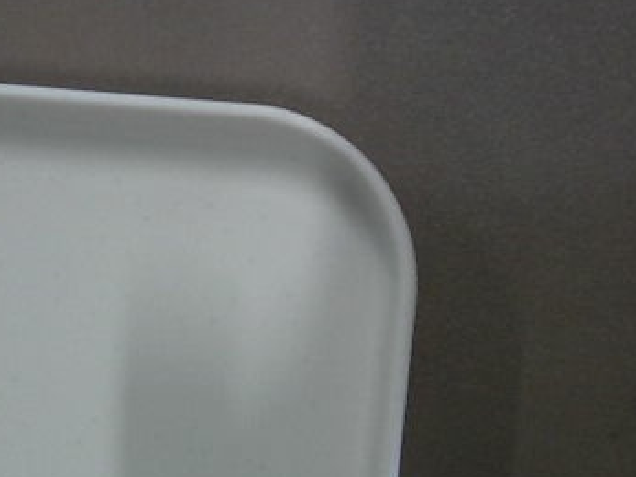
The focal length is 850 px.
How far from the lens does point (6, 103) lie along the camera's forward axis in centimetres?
18.2

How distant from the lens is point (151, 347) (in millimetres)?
173

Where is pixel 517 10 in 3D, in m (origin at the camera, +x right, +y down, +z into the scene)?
(0.039, -0.045, 0.166)

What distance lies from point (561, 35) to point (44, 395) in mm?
127

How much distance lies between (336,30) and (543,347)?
75mm

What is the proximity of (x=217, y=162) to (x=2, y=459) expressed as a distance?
0.249 feet

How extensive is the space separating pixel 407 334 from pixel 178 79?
7.0cm

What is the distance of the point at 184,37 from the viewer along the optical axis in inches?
6.97

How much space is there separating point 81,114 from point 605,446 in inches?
4.87

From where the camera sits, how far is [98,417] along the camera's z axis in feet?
0.572

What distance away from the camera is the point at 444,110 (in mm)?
167

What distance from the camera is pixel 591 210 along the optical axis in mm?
161

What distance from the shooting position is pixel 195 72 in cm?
17.6

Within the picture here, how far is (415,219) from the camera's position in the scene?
16.6 centimetres

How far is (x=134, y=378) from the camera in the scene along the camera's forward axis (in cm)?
17.4

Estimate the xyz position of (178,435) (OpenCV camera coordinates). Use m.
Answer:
(-0.028, 0.040, 0.171)

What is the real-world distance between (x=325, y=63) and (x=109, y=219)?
0.180 ft

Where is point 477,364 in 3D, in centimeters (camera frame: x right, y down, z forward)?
(3.1, 2.4, 16.2)
